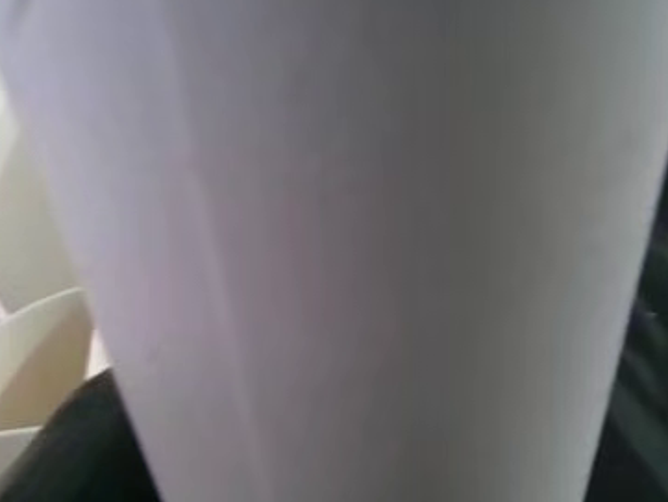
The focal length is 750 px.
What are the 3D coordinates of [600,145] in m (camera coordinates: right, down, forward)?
(0.017, -0.007, 0.048)

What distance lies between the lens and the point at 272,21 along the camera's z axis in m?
0.04

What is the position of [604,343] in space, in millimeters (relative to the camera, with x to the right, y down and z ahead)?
(21, 7, 56)

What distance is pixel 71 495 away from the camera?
62mm

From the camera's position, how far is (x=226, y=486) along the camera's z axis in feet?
0.18

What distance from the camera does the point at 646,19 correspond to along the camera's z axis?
0.04 m

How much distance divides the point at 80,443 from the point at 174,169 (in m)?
0.03

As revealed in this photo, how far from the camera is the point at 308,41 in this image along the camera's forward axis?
0.140 feet

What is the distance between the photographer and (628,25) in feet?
0.15

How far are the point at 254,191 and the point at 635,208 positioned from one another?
0.03m

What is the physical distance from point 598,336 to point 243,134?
0.03 meters

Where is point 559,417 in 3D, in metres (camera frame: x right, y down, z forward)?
(0.017, 0.013, 0.055)

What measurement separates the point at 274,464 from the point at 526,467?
0.062 ft

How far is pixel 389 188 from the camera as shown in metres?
0.05

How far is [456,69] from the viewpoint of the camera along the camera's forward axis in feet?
0.14

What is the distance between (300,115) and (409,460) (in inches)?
0.99

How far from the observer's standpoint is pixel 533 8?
4.3 cm
